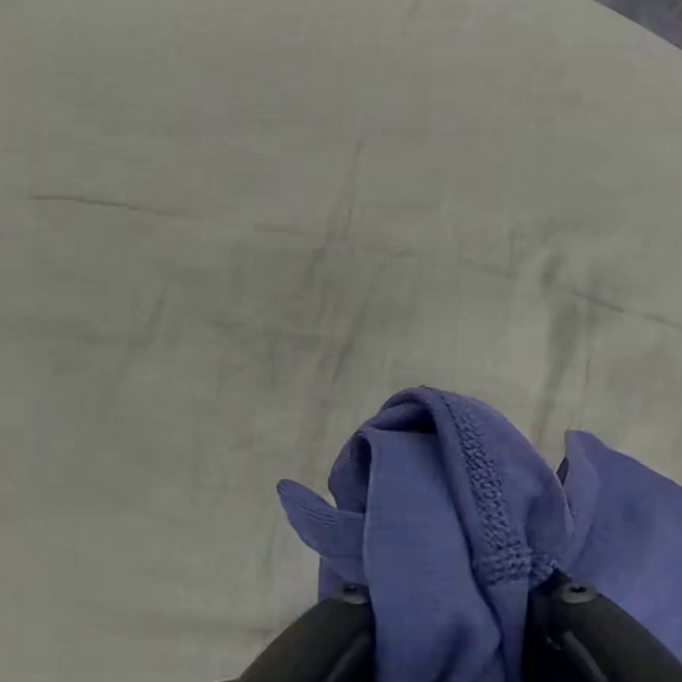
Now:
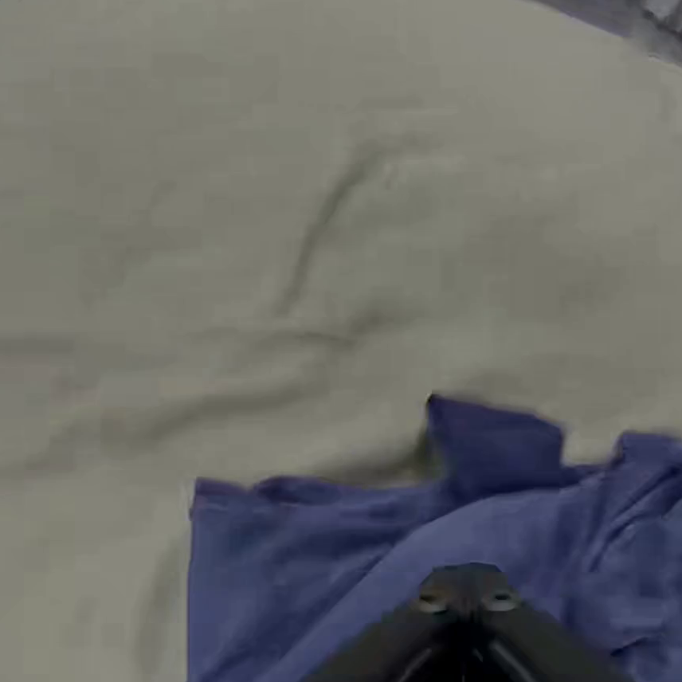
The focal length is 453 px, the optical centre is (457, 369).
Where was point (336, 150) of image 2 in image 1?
[521, 311]
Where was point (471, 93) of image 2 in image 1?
[633, 204]
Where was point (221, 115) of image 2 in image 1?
[372, 223]
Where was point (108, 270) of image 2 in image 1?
[275, 499]
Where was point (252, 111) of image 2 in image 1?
[410, 219]
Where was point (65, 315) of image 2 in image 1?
[231, 562]
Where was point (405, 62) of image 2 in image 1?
[563, 143]
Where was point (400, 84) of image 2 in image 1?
[566, 186]
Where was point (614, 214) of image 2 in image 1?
out of view
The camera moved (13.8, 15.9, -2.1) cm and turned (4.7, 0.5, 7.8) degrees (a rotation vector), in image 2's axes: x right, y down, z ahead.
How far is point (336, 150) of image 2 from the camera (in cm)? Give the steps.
Match in image 1: (521, 311)
Lens distortion: too large to triangulate
Estimated depth ≈ 33.8 cm
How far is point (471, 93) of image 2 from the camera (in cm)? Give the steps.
Match in image 1: (633, 204)
Lens distortion: too large to triangulate
Estimated depth ≈ 45.7 cm
